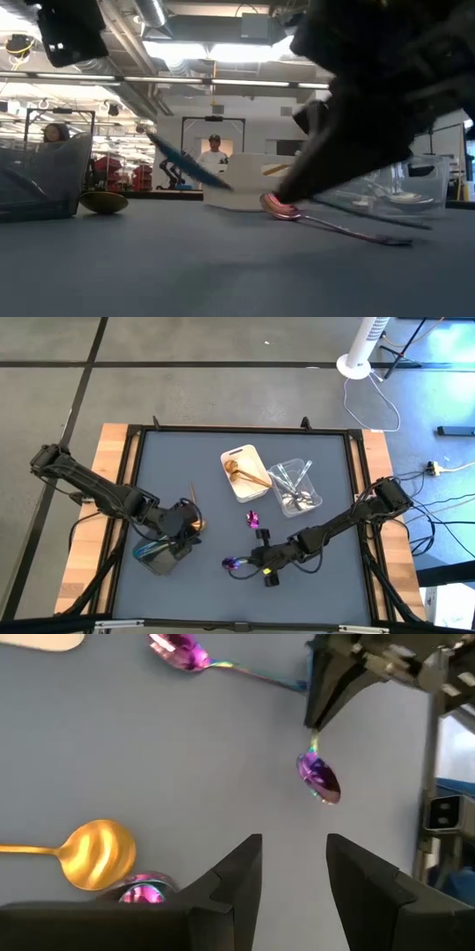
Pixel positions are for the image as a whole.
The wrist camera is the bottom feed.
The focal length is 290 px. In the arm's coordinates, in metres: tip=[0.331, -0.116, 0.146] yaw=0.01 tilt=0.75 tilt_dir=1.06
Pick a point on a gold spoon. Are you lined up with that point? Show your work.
Gold spoon: pixel (95, 853)
Going straight down, the gripper lands at: (205, 863)
Error right in the image: about -0.082 m
Error up in the image: about 0.004 m
Image right, in the arm's axes = (cos(yaw), sin(yaw)) = (cos(0.01), sin(0.01)) = (1.000, 0.010)
Image up, in the arm's axes = (-sin(yaw), cos(yaw)) = (-0.010, 1.000)
Move = error right * image right + error up * image up = -0.082 * (1.000, 0.010) + 0.004 * (-0.010, 1.000) = (-0.082, 0.003) m
Goal = tip + move = (0.331, -0.116) + (-0.082, 0.003) = (0.249, -0.113) m
Distance to move = sqrt((-0.082)^2 + 0.003^2) = 0.082 m
Lined up (within 0.02 m)? 0.082 >= 0.02, so no
